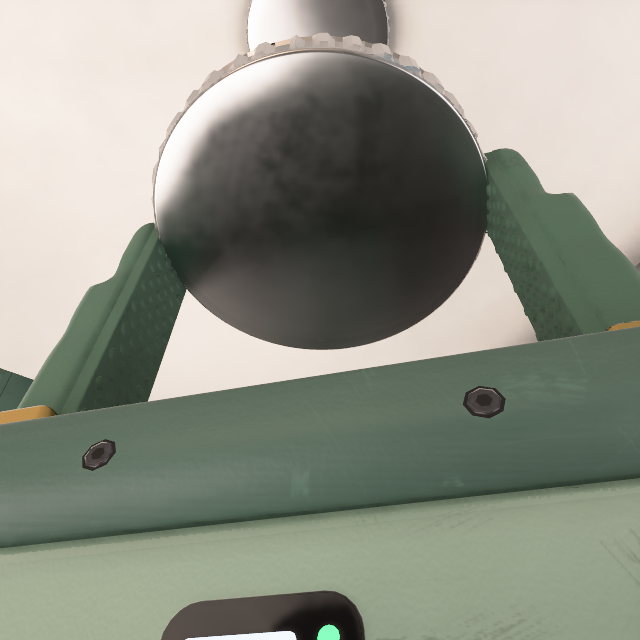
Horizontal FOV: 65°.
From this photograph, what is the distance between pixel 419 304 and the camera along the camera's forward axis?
15.5cm

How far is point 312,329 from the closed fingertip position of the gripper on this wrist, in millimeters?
36

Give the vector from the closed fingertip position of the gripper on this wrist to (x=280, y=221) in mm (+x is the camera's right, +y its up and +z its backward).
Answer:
(-12, -4, 13)

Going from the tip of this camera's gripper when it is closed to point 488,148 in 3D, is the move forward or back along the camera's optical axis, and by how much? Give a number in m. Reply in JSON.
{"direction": "forward", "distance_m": 0.235}

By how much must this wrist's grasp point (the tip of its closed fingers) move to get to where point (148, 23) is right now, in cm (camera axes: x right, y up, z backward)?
(-11.4, 16.6, -18.1)

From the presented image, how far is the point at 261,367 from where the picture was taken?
1.782 ft

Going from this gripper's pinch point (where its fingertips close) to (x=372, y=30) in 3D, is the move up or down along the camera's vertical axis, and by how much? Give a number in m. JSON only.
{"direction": "up", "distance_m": 0.156}

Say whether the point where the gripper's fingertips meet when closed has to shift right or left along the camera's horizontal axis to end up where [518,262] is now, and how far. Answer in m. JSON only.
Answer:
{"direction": "right", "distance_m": 0.044}

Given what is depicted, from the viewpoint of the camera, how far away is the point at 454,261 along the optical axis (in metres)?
0.145

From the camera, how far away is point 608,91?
35.7 cm

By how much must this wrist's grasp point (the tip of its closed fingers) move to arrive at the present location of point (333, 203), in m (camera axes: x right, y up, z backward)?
(0.003, 0.001, 0.016)

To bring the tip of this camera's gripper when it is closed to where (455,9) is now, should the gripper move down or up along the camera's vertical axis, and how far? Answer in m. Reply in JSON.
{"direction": "up", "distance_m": 0.171}

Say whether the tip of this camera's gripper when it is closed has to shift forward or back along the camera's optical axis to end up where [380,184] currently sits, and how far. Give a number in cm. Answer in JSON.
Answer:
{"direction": "back", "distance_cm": 2.0}

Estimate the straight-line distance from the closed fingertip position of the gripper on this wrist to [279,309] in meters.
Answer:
0.031

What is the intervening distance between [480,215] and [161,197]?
86 millimetres

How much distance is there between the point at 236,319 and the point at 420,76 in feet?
0.287

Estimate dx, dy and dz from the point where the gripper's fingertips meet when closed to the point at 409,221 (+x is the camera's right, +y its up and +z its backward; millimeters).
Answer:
(24, -4, 13)

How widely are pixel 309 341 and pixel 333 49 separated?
0.087m

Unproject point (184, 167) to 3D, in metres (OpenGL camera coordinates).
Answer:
(-0.034, 0.039, -0.127)

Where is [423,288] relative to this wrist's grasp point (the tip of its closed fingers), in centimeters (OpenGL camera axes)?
(3.0, -2.1, -0.2)
